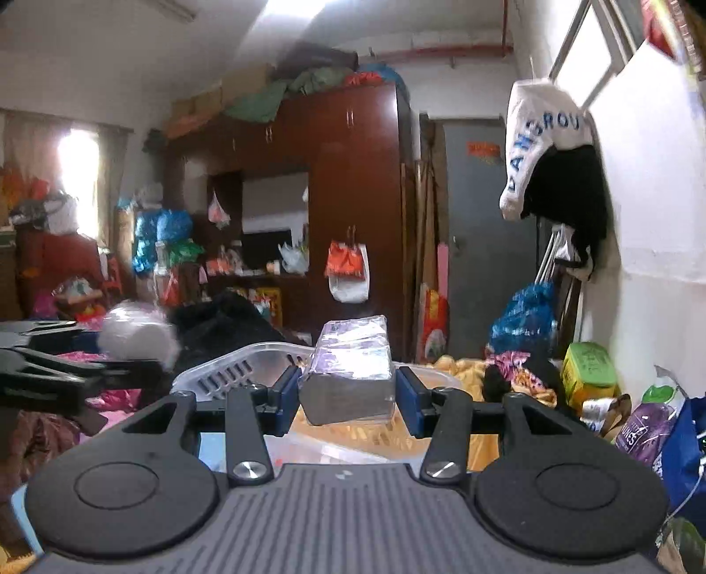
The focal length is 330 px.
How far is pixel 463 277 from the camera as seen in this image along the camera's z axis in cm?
251.7

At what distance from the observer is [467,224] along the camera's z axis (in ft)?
8.01

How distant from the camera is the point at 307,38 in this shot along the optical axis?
249.2 centimetres

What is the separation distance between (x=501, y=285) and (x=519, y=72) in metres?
1.90

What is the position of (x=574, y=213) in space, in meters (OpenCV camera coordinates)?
(0.826, -0.307, 0.973)

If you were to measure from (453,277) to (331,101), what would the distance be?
175.3cm

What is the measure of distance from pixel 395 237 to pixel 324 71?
1.58 metres

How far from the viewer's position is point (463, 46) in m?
2.22

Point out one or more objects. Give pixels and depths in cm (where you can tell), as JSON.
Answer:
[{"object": "clear-wrapped purple pack", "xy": [350, 366]}, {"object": "white cloth", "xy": [538, 146], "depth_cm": 93.3}]

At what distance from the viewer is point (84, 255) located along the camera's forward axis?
2.28 meters

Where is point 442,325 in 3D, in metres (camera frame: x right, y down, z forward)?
(0.739, 0.216, 2.538)

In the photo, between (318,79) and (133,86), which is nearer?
(318,79)

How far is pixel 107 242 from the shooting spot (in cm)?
283.3

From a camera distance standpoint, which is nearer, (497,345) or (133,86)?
(497,345)

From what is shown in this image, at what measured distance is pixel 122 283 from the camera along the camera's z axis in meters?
2.97

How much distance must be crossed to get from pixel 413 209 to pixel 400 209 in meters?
0.25

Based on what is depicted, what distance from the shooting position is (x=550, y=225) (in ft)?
7.25

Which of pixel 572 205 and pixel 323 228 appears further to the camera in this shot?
pixel 323 228
